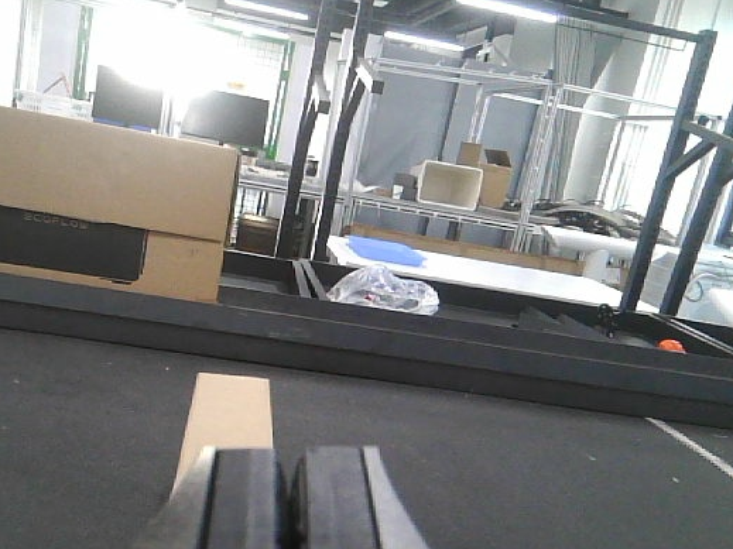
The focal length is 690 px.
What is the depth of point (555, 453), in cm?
86.4
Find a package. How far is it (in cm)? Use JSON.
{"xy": [372, 285], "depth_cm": 178.7}
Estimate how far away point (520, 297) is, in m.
2.131
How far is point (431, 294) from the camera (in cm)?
177.9
